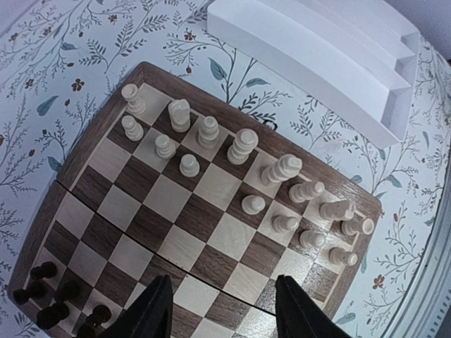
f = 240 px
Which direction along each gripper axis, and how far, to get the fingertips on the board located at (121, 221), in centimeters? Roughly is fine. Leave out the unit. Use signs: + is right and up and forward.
(-8, -3, 8)
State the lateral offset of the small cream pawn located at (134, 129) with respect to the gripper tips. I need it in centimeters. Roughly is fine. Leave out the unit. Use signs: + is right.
-7
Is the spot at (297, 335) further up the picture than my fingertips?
no
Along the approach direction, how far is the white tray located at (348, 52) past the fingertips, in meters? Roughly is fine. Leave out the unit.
0.25
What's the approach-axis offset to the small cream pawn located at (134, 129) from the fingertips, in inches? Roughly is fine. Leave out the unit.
5
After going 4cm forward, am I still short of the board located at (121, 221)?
yes
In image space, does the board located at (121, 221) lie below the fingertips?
no
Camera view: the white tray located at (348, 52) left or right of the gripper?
right
